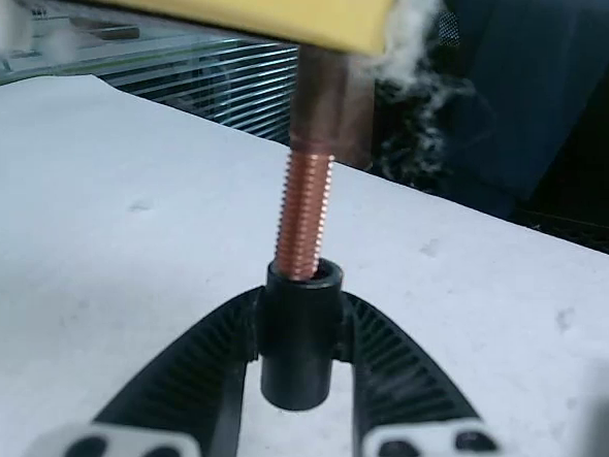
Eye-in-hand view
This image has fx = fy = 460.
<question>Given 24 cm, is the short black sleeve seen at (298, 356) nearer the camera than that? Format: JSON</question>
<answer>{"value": true}</answer>
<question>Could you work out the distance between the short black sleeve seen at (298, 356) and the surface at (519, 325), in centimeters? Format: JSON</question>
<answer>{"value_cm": 24.7}</answer>
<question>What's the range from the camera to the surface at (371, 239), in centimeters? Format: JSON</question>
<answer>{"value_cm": 38.4}</answer>
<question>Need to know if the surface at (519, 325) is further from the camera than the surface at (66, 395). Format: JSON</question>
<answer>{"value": true}</answer>
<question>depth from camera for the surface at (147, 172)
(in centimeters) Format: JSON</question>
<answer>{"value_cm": 45.0}</answer>
